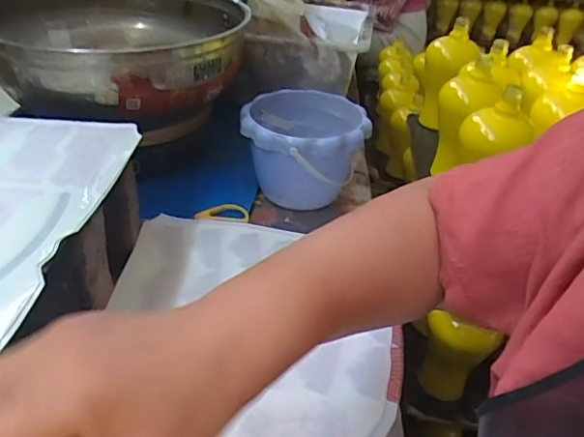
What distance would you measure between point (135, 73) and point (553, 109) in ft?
2.056

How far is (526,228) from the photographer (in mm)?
295

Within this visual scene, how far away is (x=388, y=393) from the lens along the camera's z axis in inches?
18.37

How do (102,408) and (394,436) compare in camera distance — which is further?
(394,436)

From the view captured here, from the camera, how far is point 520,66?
1.019 metres

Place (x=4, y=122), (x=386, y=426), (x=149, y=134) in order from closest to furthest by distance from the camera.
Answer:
(x=386, y=426) → (x=4, y=122) → (x=149, y=134)

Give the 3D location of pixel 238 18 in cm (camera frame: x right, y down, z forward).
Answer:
(-7.3, -27.2, 73.4)

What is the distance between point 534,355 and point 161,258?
1.340ft

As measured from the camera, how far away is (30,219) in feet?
1.376

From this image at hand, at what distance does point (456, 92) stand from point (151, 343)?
28.61 inches

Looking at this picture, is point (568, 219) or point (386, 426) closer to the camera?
point (568, 219)

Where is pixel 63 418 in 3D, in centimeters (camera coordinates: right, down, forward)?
(-8.3, 7.2, 19.5)

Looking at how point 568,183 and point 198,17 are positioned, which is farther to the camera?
point 198,17

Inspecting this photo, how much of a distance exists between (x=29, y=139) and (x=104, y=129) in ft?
0.228

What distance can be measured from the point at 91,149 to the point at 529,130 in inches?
22.58

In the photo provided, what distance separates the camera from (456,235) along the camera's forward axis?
0.334 metres

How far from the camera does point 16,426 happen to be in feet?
0.626

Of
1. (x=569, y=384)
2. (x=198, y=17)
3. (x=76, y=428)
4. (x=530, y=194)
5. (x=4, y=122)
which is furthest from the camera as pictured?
(x=198, y=17)

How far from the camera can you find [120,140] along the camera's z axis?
52.2 cm

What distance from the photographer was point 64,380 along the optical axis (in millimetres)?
200

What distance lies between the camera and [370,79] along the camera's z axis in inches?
91.94

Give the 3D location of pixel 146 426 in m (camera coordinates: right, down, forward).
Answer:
(-0.056, 0.080, 0.206)

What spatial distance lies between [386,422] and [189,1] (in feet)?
2.125
